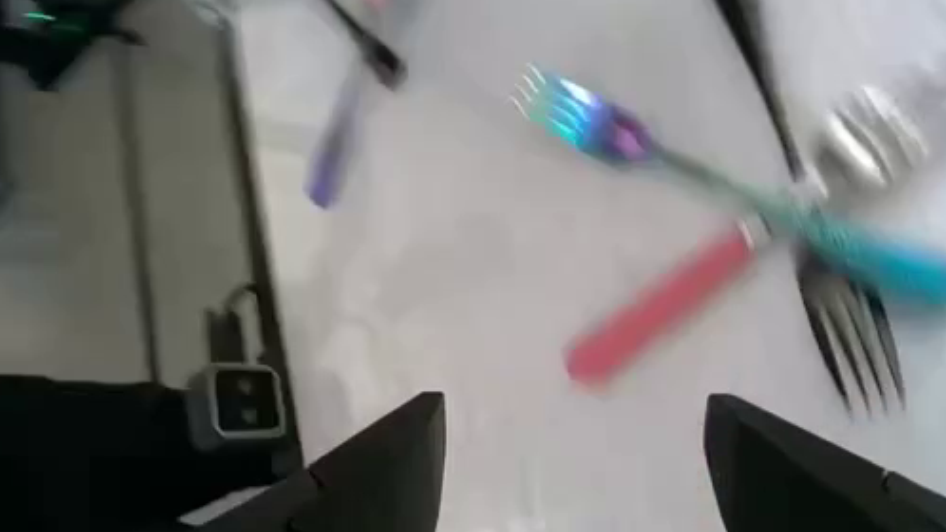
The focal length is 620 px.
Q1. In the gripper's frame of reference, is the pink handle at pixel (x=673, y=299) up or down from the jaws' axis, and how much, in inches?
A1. Down by 1.2 in.

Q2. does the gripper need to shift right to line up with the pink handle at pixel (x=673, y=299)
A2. Yes.

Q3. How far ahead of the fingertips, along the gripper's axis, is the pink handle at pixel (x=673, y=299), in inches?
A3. Around 6.0 in.

